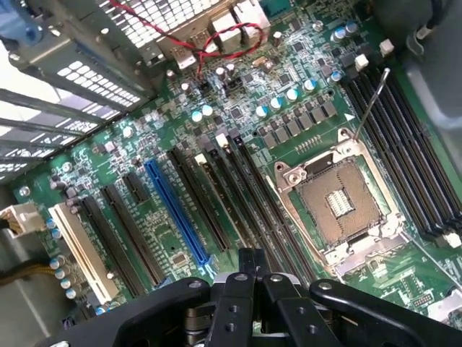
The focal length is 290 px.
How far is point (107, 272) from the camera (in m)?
0.228
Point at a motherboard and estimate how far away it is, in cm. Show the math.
Location: (244, 155)
Endpoints: (63, 150), (452, 166)
Size in the image = sqrt((452 - 63)^2 + (166 - 150)^2) = 389 px
Real size ≈ 31.1 cm
Depth = focal length * real size / size in the image = 290 * 31.1 / 389 = 23.2 cm
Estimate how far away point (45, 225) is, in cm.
23.3
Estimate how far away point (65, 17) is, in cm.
11.9
